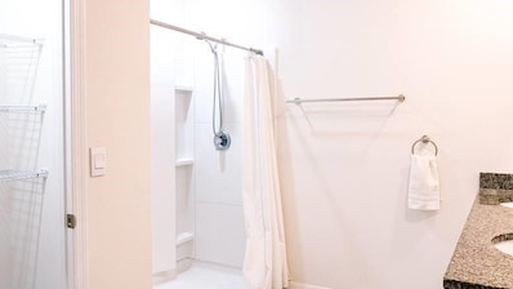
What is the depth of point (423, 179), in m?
2.605
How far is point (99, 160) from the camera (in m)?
1.699
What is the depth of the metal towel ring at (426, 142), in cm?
269.9
